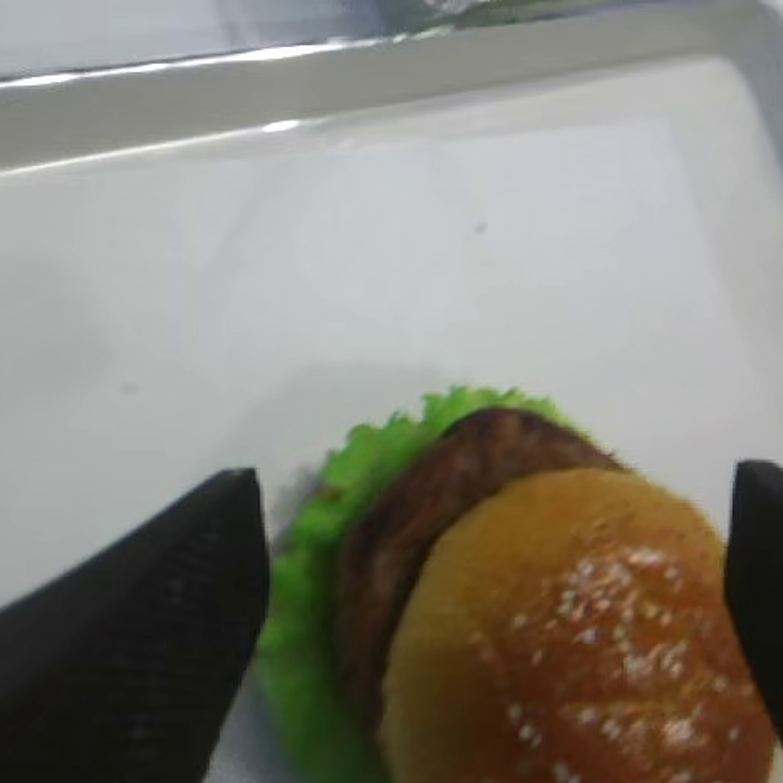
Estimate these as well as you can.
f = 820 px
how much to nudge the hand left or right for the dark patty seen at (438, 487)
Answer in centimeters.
left 1.2

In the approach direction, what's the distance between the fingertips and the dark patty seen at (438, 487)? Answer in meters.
0.054

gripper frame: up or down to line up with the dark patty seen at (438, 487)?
down

